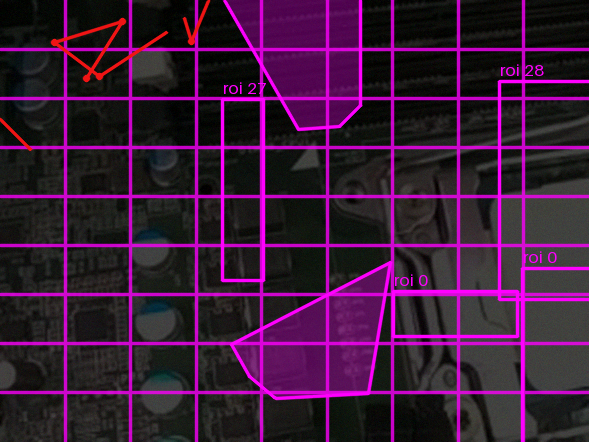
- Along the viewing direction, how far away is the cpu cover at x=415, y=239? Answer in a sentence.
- Seen from the camera, the cpu cover at x=415, y=239 lies at a depth of 0.178 metres.
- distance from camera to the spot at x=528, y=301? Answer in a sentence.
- The range from the camera to the spot at x=528, y=301 is 0.171 metres.
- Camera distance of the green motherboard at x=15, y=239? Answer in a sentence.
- The camera is separated from the green motherboard at x=15, y=239 by 0.180 metres.
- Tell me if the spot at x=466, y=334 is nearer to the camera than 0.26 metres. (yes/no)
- yes
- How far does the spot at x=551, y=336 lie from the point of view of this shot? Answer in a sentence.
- Along the camera's viewing axis, the spot at x=551, y=336 is 0.169 metres out.
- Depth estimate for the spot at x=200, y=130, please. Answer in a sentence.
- Seen from the camera, the spot at x=200, y=130 lies at a depth of 0.180 metres.
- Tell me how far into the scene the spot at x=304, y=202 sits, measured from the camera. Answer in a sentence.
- Looking through the camera, the spot at x=304, y=202 is about 0.184 metres away.
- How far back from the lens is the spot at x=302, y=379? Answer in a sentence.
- The camera sees the spot at x=302, y=379 at a depth of 0.173 metres.
